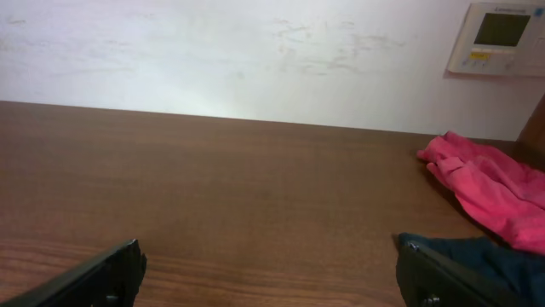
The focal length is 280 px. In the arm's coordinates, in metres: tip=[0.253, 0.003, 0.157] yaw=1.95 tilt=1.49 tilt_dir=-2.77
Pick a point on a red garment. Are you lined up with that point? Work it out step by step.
Red garment: pixel (496, 186)
Going straight down, the gripper lands: below the image
Gap right in the image ≈ 0.338 m
Gap up in the image ≈ 0.262 m
Image right, in the arm's axes = (cos(yaw), sin(yaw)) = (cos(1.95), sin(1.95)) = (-0.370, 0.929)
Image up, in the arm's axes = (-sin(yaw), cos(yaw)) = (-0.929, -0.370)
Move = gap right × image right + gap up × image up = 0.338 × (-0.370, 0.929) + 0.262 × (-0.929, -0.370) = (-0.368, 0.217) m
Goal = tip + move = (0.253, 0.003) + (-0.368, 0.217) = (-0.115, 0.220) m
Distance to move = √((-0.368)² + 0.217²) = 0.427 m
Lined up (within 0.02 m)? 0.427 ≥ 0.02, so no
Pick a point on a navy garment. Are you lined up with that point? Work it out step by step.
Navy garment: pixel (509, 267)
Going straight down, the gripper lands: below the image
Gap right in the image ≈ 0.261 m
Gap up in the image ≈ 0.130 m
Image right, in the arm's axes = (cos(yaw), sin(yaw)) = (cos(1.95), sin(1.95)) = (-0.370, 0.929)
Image up, in the arm's axes = (-sin(yaw), cos(yaw)) = (-0.929, -0.370)
Move = gap right × image right + gap up × image up = 0.261 × (-0.370, 0.929) + 0.130 × (-0.929, -0.370) = (-0.217, 0.194) m
Goal = tip + move = (0.253, 0.003) + (-0.217, 0.194) = (0.036, 0.197) m
Distance to move = √((-0.217)² + 0.194²) = 0.291 m
Lined up (within 0.02 m)? 0.291 ≥ 0.02, so no
